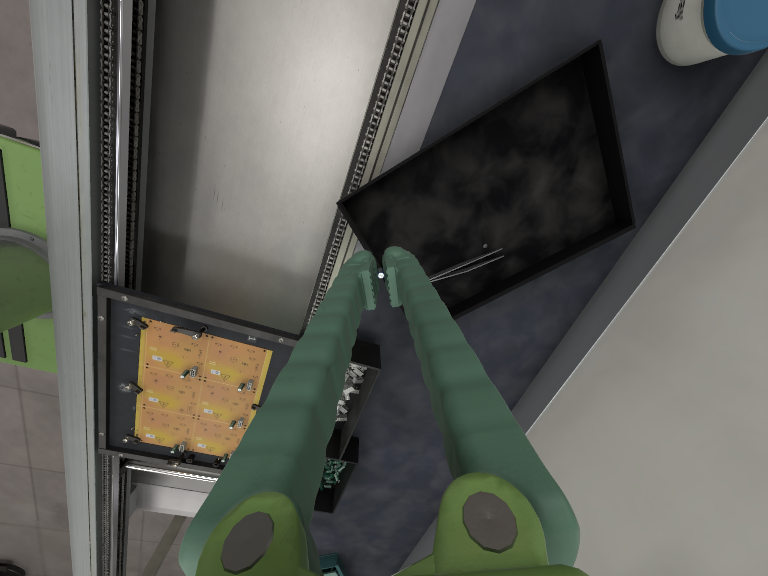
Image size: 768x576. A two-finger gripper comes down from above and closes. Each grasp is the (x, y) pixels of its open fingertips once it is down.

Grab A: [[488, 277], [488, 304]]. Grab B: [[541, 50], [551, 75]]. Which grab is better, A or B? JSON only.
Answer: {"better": "A", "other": "off_balance"}

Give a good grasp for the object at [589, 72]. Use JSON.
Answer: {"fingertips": [[552, 238], [584, 262]]}

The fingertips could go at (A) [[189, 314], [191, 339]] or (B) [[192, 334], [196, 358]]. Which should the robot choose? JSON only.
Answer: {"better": "A", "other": "misses"}

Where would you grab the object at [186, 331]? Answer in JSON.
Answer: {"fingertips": [[167, 323], [216, 334]]}

